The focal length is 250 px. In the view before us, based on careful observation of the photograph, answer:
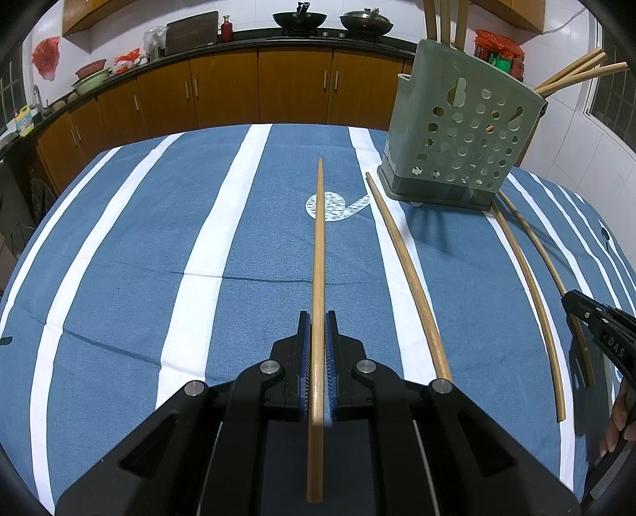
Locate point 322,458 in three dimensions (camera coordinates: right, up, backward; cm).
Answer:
(0.3, -8.9, -8.2)

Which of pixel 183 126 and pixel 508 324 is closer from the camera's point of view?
pixel 508 324

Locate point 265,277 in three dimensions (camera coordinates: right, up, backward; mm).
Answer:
(-32, -12, -148)

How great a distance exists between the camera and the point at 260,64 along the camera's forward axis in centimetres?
93.9

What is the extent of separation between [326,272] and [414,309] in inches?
2.36

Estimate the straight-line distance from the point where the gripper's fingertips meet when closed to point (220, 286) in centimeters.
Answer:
6.3

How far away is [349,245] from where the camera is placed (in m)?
0.170

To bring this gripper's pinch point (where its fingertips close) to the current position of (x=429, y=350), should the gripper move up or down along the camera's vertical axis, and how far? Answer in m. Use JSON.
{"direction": "down", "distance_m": 0.019}

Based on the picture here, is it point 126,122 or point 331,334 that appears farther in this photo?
point 126,122

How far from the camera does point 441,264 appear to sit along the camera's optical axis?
16.5 cm

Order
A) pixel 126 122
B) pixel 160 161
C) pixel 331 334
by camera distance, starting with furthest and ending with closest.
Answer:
pixel 126 122 > pixel 160 161 > pixel 331 334

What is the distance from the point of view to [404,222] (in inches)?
7.49

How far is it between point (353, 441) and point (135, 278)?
0.557ft

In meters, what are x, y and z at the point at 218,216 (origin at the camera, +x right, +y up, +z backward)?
(-0.078, 0.032, -0.180)

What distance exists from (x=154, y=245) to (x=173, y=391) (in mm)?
111

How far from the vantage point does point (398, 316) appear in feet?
0.449

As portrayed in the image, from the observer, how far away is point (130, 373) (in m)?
0.098

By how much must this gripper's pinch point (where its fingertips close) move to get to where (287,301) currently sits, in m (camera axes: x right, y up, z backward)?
(-0.017, 0.010, -0.009)

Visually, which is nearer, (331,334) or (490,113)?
(331,334)

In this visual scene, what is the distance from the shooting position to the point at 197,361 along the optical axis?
0.111 m

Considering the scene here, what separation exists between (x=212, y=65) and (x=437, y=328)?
4.732 ft

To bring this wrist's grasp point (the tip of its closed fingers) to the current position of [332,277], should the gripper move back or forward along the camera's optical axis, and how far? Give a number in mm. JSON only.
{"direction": "forward", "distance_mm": 22}

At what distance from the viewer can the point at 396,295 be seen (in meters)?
0.146

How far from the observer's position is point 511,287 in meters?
0.154

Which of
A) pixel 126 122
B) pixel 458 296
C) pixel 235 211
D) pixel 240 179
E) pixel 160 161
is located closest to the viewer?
pixel 458 296

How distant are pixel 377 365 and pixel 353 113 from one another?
1.407 meters

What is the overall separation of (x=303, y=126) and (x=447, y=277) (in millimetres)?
262
